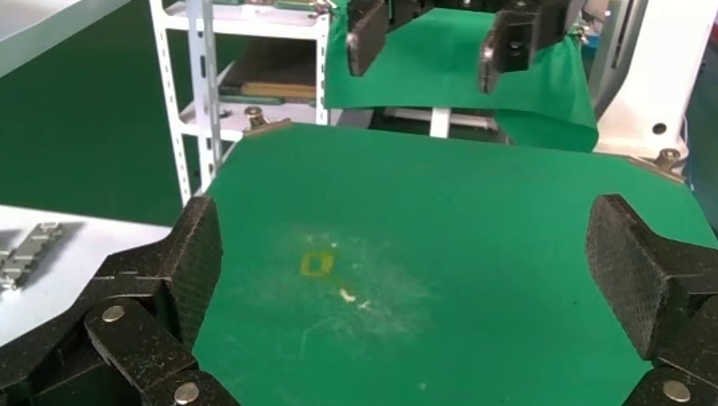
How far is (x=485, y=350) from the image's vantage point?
505 mm

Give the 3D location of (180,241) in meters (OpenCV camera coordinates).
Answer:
(-0.040, 0.008, 0.131)

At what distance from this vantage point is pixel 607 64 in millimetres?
1700

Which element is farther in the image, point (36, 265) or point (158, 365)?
point (36, 265)

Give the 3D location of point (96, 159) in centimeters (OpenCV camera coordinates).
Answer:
(-93.6, -15.6, 206.6)

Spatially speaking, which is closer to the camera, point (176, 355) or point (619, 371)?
point (176, 355)

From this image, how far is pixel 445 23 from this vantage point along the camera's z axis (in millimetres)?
1248

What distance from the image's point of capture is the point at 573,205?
2.239 ft

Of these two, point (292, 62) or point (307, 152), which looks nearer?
point (307, 152)

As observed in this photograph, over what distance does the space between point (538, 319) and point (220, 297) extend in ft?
0.958

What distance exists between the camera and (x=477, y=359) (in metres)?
0.496

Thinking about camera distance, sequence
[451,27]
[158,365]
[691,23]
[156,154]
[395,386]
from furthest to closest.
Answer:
[156,154] > [691,23] > [451,27] > [395,386] > [158,365]

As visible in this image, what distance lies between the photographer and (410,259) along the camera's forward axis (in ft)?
1.939

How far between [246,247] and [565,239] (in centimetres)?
34.0

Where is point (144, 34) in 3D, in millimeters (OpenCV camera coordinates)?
(-1135, -896, 3034)

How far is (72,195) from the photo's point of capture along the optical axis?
190.1 centimetres

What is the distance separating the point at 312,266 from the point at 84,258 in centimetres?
32.5

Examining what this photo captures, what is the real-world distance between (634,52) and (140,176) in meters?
1.627

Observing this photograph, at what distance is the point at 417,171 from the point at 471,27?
25.33 inches

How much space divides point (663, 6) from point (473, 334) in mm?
1461

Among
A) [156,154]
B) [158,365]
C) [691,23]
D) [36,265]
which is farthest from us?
[156,154]

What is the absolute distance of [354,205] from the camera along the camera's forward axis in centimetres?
66.0

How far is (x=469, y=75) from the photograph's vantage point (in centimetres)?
130.5
